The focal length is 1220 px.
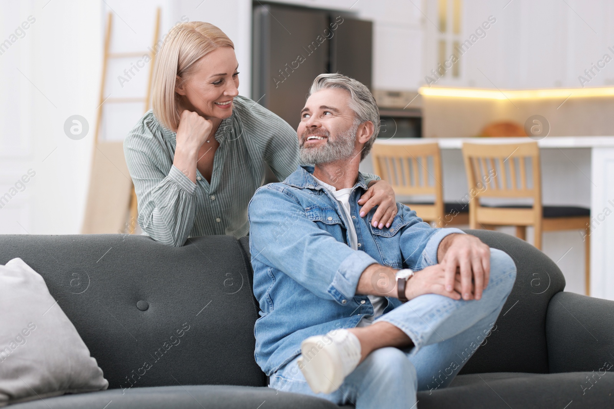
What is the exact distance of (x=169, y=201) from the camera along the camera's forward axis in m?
3.26

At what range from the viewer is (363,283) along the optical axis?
268 cm

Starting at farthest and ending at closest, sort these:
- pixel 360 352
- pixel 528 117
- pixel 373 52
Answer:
pixel 528 117 → pixel 373 52 → pixel 360 352

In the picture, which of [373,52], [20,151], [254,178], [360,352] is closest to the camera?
[360,352]

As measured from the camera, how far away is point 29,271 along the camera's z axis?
292cm

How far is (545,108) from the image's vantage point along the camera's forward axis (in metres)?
11.9

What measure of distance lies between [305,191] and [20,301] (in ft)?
2.93

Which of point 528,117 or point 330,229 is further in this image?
point 528,117

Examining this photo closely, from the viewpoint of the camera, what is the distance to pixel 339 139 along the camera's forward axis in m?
3.45

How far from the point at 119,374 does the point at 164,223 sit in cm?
49

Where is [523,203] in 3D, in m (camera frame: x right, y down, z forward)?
(1.43, -0.01, 8.09)

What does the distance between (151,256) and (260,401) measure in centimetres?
99

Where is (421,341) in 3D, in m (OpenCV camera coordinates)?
(0.24, 0.28, 2.52)

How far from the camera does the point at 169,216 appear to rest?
10.8 ft

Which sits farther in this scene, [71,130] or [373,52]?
[373,52]

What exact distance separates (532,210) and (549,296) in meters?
2.69

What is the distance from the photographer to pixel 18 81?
7922 millimetres

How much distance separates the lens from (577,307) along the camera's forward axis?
137 inches

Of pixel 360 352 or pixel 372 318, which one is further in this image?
pixel 372 318

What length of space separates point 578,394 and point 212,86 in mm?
1327

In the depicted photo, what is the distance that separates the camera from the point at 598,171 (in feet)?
19.6

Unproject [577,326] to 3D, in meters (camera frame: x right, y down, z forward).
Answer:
(0.76, 0.34, 3.43)

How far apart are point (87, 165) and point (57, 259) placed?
5323 millimetres
